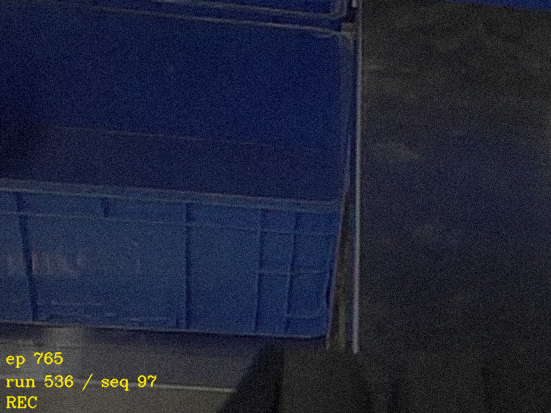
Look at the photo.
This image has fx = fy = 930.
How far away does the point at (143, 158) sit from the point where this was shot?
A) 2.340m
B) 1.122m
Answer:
B)
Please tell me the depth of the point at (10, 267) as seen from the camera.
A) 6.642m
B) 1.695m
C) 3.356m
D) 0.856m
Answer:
D)
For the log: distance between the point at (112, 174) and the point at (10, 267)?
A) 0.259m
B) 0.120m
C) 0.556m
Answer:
A)
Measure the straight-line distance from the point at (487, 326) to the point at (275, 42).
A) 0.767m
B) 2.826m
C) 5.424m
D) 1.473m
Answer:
A)
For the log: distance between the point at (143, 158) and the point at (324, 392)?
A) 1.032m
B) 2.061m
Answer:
A)
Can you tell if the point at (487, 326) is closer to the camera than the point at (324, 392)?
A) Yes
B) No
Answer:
B)
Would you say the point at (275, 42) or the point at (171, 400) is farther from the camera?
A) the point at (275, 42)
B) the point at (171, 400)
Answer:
A)
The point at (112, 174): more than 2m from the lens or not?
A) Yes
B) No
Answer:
B)
